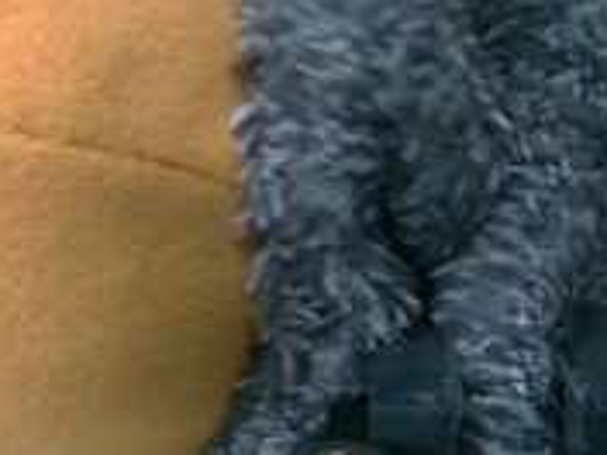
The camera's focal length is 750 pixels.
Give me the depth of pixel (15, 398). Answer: approximately 3.4 in
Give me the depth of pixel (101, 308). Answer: approximately 3.9 in
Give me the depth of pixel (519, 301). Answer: approximately 3.2 in
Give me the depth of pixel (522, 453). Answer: approximately 3.0 in
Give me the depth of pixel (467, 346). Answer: approximately 3.2 in
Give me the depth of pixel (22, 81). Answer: approximately 3.9 in
